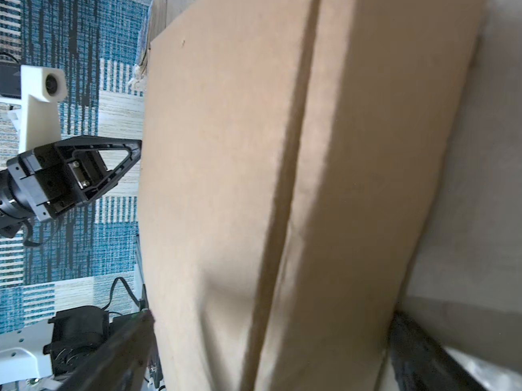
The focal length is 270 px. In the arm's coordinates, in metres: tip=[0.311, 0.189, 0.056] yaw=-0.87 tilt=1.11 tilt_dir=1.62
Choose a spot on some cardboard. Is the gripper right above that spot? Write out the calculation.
Cardboard: at (308, 69)
Spot straight below the gripper: (349, 306)
Offset right in the picture ≈ 0.042 m (measured parallel to the ground, though from here the point appears left of the landing spot)
Offset up in the picture ≈ 0.067 m
Picture right, in the arm's axes = (cos(yaw), sin(yaw)) = (cos(-0.87), sin(-0.87)) = (0.645, -0.764)
Picture up, in the arm's axes = (-sin(yaw), cos(yaw)) = (0.764, 0.645)
Move = offset right * picture right + offset up * picture up = 0.042 * (0.645, -0.764) + 0.067 * (0.764, 0.645) = (0.078, 0.011) m
Target = tip + move = (0.311, 0.189) + (0.078, 0.011) = (0.389, 0.200) m
Distance to move = sqrt(0.078^2 + 0.011^2) = 0.079 m
Lined up (within 0.02 m)? 0.079 >= 0.02, so no
